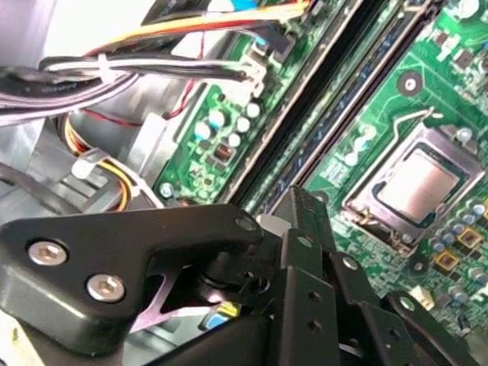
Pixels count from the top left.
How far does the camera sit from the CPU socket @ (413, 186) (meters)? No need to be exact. 0.22 m
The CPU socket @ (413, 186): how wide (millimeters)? 65 mm
